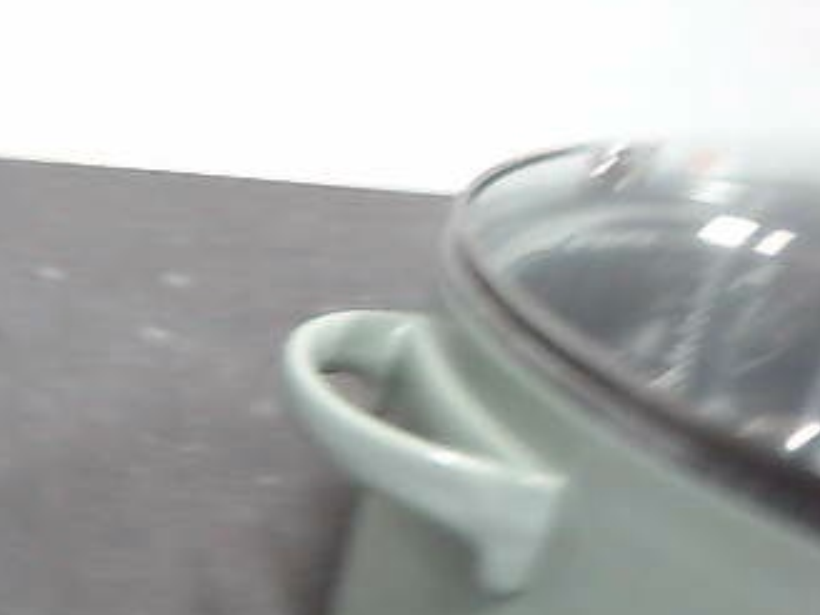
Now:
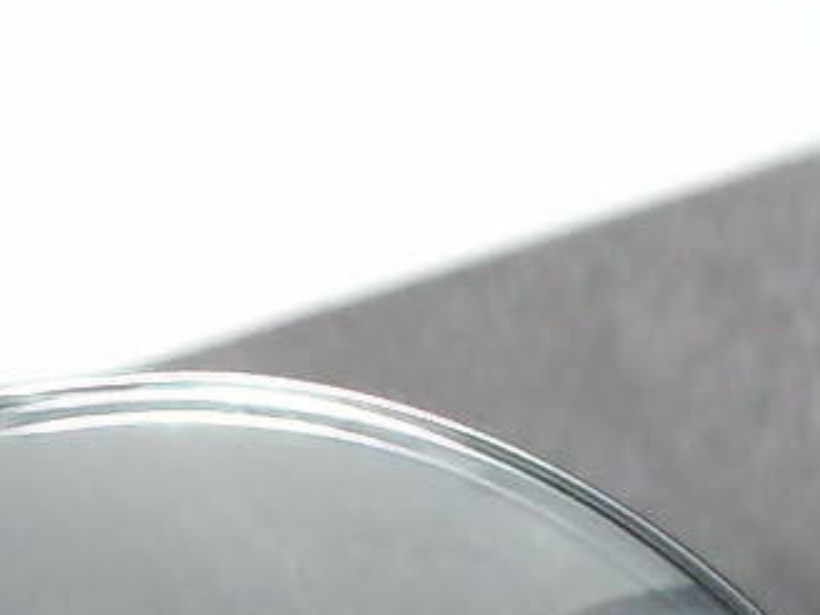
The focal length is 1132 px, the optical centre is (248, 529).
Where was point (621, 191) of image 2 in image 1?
out of view
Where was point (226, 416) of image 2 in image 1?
out of view
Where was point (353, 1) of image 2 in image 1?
out of view
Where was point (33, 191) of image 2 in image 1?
out of view
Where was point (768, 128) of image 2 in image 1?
out of view
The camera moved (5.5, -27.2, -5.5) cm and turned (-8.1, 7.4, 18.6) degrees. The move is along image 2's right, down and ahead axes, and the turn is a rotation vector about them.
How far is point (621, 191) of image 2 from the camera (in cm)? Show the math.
Same point in image 1: out of view, so can't triangulate
Estimated depth ≈ 90.8 cm
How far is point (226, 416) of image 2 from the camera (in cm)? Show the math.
Same point in image 1: out of view, so can't triangulate
Estimated depth ≈ 21.8 cm
